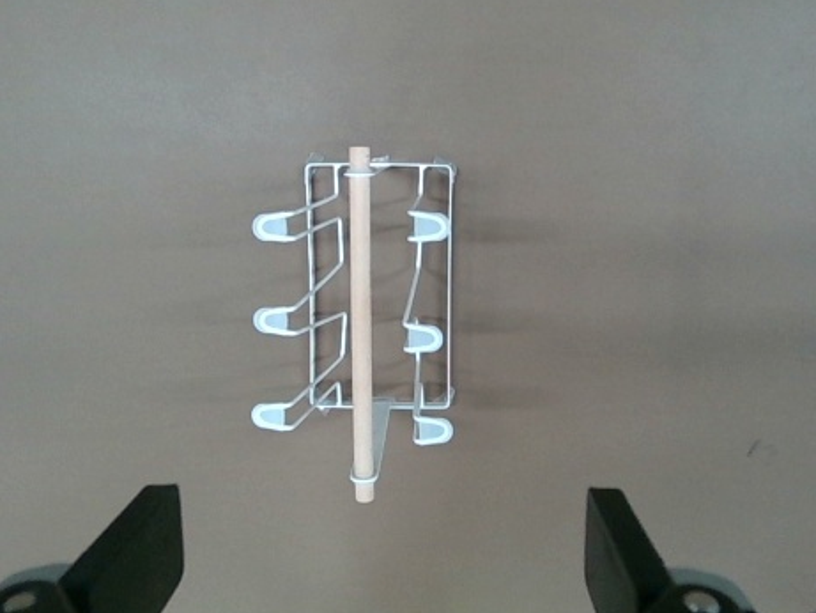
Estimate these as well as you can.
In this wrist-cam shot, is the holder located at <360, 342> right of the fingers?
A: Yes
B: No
B
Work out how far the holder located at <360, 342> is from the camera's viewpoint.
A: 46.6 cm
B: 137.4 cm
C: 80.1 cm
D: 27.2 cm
A
